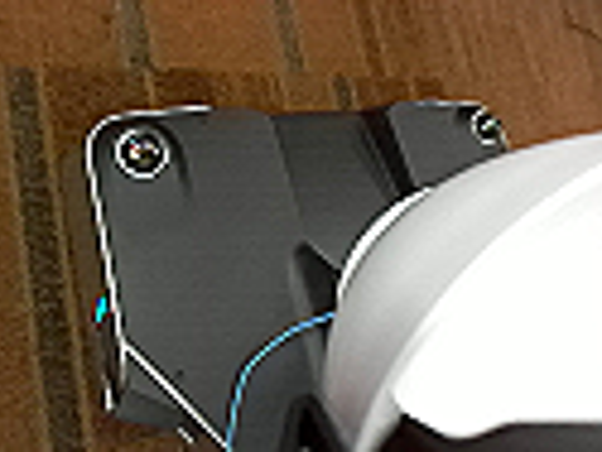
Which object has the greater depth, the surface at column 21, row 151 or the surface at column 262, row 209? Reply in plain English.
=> The surface at column 21, row 151, I'd say.
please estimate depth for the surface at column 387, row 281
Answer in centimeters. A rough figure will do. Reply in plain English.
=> Looks like 20 centimeters.
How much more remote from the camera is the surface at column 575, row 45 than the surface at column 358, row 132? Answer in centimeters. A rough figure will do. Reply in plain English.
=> About 83 centimeters.
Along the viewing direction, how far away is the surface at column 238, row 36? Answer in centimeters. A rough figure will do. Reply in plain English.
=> I'd say 87 centimeters.
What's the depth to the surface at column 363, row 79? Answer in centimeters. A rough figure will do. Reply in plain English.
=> About 102 centimeters.
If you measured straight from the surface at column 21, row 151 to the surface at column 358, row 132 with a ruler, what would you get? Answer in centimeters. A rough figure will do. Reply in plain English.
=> Close to 52 centimeters.
